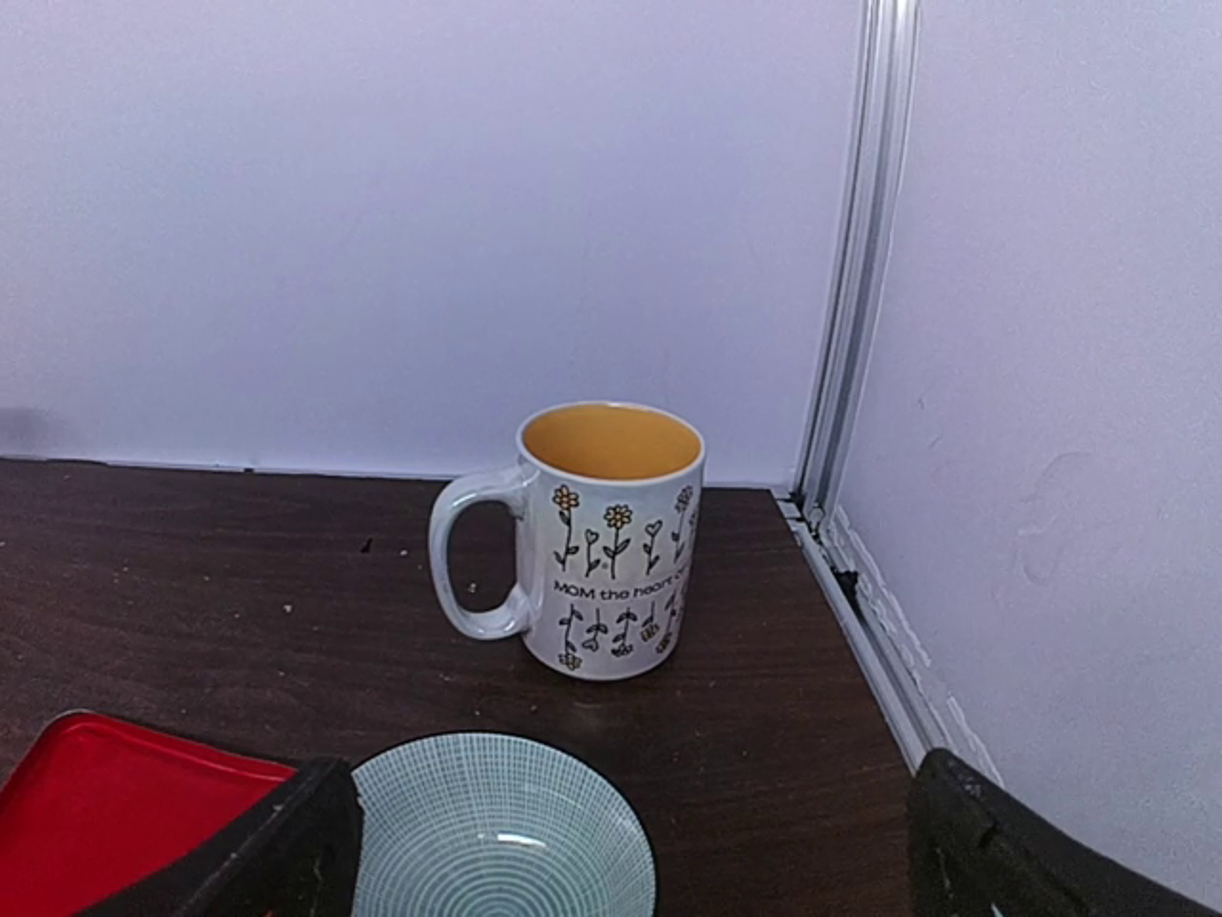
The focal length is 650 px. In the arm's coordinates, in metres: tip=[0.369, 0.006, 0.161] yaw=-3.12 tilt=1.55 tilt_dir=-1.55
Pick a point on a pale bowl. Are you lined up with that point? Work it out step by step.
Pale bowl: pixel (501, 831)
Going straight down, the gripper lands: below the image
Error right in the image ~ -0.039 m
Error up in the image ~ 0.068 m
Image right, in the arm's axes = (cos(yaw), sin(yaw)) = (cos(-3.12), sin(-3.12)) = (-1.000, -0.022)
Image up, in the arm's axes = (-sin(yaw), cos(yaw)) = (0.022, -1.000)
Move = error right * image right + error up * image up = -0.039 * (-1.000, -0.022) + 0.068 * (0.022, -1.000) = (0.040, -0.067) m
Goal = tip + move = (0.369, 0.006) + (0.040, -0.067) = (0.409, -0.061) m
Distance to move = sqrt(0.040**2 + (-0.067)**2) = 0.078 m
Lined up (within 0.02 m)? 0.078 >= 0.02, so no
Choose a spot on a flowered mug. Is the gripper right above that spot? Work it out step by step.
Flowered mug: pixel (602, 545)
Going straight down, the gripper lands: below the image
Error right in the image ~ -0.007 m
Error up in the image ~ 0.176 m
Image right, in the arm's axes = (cos(yaw), sin(yaw)) = (cos(-3.12), sin(-3.12)) = (-1.000, -0.022)
Image up, in the arm's axes = (-sin(yaw), cos(yaw)) = (0.022, -1.000)
Move = error right * image right + error up * image up = -0.007 * (-1.000, -0.022) + 0.176 * (0.022, -1.000) = (0.011, -0.176) m
Goal = tip + move = (0.369, 0.006) + (0.011, -0.176) = (0.380, -0.170) m
Distance to move = sqrt(0.011**2 + (-0.176)**2) = 0.176 m
Lined up (within 0.02 m)? 0.176 >= 0.02, so no
